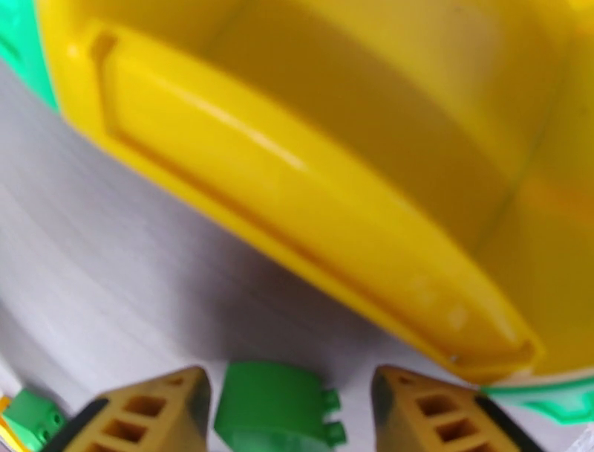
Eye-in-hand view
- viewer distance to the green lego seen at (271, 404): 8 cm
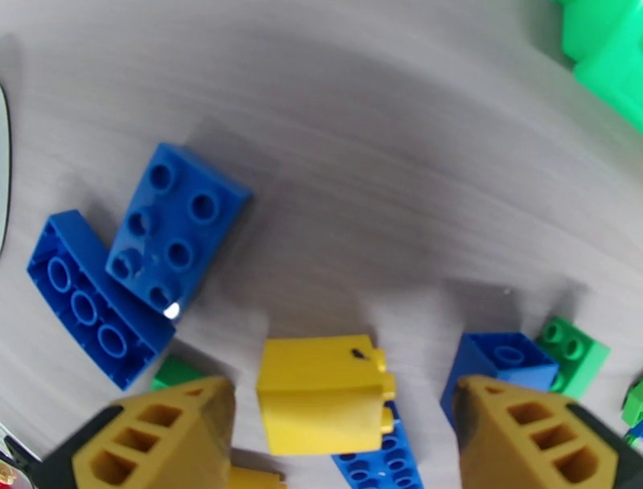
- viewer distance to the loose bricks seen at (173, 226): 9 cm
